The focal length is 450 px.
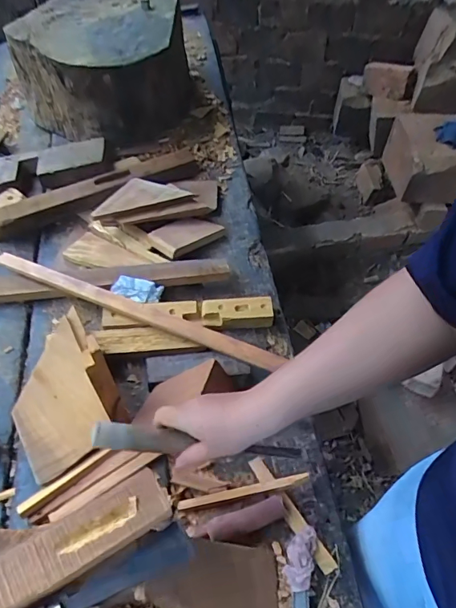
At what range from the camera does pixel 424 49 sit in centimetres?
155.5

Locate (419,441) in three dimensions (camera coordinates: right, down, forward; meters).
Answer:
(0.504, 0.364, 1.179)

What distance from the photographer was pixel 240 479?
2.017ft

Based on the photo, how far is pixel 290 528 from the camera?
571 millimetres

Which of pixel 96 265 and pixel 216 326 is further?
pixel 96 265

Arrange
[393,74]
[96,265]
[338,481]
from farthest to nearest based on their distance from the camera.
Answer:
[393,74]
[338,481]
[96,265]

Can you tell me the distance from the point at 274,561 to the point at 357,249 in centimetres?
119.5

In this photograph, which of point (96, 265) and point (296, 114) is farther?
point (296, 114)

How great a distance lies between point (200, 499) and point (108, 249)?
19.86 inches

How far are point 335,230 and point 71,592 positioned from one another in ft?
4.59

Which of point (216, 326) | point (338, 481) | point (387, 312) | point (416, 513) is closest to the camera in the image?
point (387, 312)

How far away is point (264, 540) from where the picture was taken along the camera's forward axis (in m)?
0.56

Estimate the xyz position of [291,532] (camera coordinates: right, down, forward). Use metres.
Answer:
(0.082, 0.297, 0.569)

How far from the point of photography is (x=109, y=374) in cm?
53.4

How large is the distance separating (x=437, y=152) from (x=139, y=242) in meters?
1.01

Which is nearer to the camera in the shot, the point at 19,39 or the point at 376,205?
the point at 19,39

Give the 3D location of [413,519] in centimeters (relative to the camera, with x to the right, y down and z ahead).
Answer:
(20.7, 24.1, 49.4)

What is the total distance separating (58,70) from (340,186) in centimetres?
120.4

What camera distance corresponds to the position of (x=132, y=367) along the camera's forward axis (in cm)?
72.9

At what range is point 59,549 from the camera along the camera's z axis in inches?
15.71

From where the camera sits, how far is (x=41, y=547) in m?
0.40

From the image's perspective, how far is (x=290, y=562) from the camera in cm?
54.0

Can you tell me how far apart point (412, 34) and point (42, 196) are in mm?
1413
